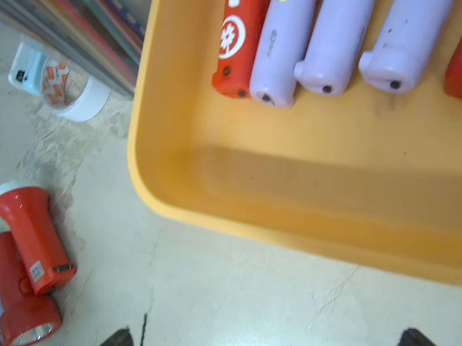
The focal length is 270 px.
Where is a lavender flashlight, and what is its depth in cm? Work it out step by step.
Pixel: (324, 70)
Opposite edges: (321, 9), (367, 27)
Size in pixels = sqrt((367 - 321)**2 + (27 - 9)**2) = 49 px
Physical size ~ 3.5 cm
Depth = focal length * physical size / size in pixels = 270 * 3.5 / 49 = 19.3 cm
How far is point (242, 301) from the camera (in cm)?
23.6
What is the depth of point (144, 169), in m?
0.199
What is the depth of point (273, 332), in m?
0.224
